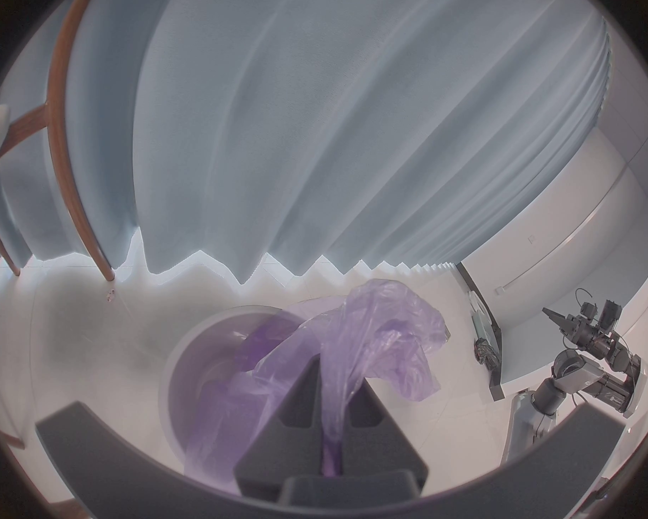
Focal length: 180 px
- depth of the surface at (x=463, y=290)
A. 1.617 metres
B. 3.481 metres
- A
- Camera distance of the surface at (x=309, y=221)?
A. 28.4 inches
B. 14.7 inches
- B
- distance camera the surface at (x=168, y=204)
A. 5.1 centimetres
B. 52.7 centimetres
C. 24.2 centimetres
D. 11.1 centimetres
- C
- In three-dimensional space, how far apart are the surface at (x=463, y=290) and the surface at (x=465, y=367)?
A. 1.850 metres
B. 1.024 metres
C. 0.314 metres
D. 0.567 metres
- B
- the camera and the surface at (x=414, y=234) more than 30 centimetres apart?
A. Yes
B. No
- A
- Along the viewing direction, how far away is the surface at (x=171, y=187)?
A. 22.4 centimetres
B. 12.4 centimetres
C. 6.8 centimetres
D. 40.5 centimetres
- A
